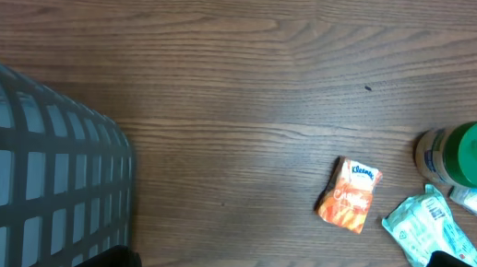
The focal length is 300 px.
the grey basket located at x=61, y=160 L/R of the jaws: left
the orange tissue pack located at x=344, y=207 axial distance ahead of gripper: 201 mm
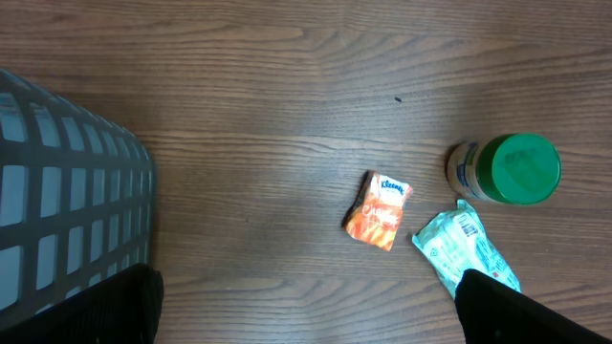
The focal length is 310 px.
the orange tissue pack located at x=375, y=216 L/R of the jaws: right
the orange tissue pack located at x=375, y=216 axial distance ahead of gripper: 202 mm
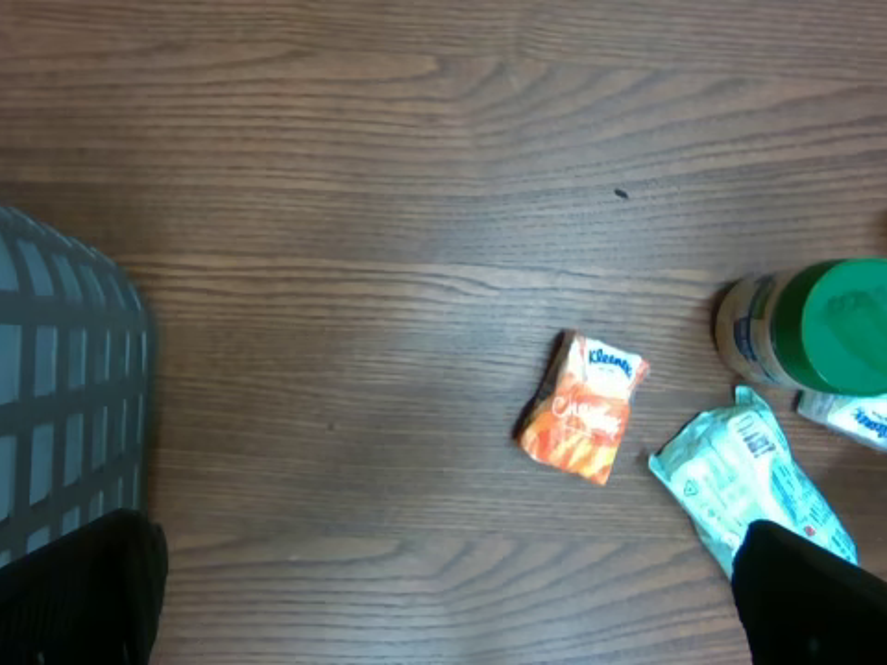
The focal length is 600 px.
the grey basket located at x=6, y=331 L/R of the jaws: left
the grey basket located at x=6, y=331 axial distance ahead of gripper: 102 mm
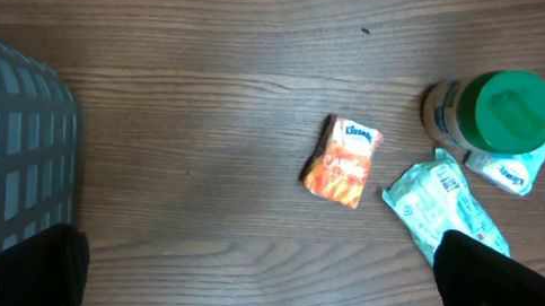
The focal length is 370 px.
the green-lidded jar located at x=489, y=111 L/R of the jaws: right
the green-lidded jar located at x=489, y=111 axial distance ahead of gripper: 181 mm
